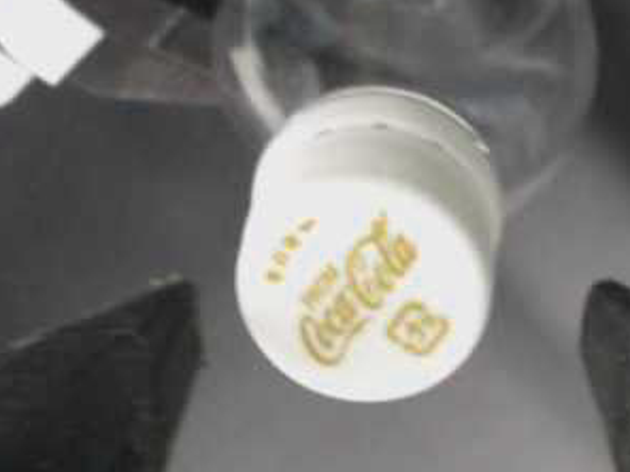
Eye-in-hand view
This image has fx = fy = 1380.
Prompt: Range to the spot at (409, 432)? Round it.
Response: 0.40 m.

Prompt: Nearer to camera: the spot at (445, 130), or the spot at (135, 273)?
Response: The spot at (445, 130).

Prompt: Find the distance between the spot at (339, 439) and the camera. Round it.
Response: 0.41 m.

Prompt: the spot at (373, 307) further than 0.2 m from cam
Response: No.

